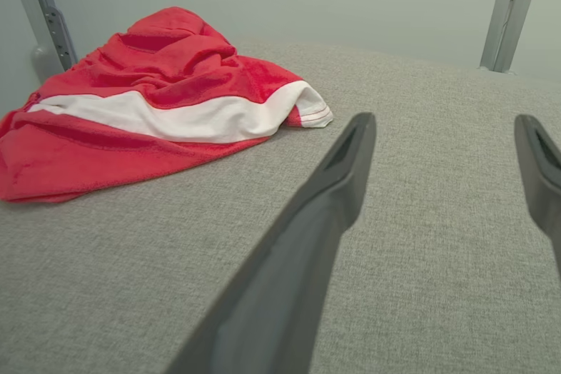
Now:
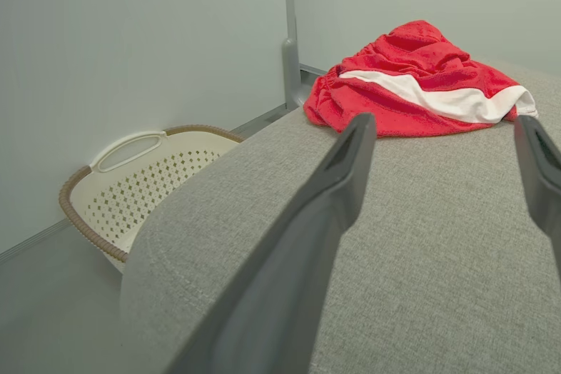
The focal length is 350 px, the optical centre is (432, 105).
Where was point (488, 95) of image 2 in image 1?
[260, 99]
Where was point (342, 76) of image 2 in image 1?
[31, 109]
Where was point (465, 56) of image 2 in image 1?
[228, 51]
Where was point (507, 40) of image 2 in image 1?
[342, 14]
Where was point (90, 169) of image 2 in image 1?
out of view
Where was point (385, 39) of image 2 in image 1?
[120, 40]
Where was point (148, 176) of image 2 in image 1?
out of view
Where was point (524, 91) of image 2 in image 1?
[304, 87]
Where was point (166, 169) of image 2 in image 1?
out of view
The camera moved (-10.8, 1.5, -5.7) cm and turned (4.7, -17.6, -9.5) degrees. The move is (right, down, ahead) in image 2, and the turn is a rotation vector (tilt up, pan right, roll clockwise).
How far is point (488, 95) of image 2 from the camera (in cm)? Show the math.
Match in image 1: (260, 99)
Lens distortion: small
With the camera's turn undone = (260, 99) rotated by (-4.7, 17.6, 9.5) degrees = (380, 110)
Parallax in x = 380 - 488 = -108 px
Pixels from centre = 380 - 432 = -52 px
Depth = (focal length * move right - pixels from centre * move ahead) / parallax = (350 * (-10.8) - (-52) * (-5.7)) / (-108) = (-3780 - 296.4) / (-108) = -4076.4 / (-108) = 37.7 cm
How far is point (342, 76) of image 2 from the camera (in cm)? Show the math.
Match in image 1: (31, 109)
Lens distortion: too large to triangulate
Estimated depth: about 37.3 cm
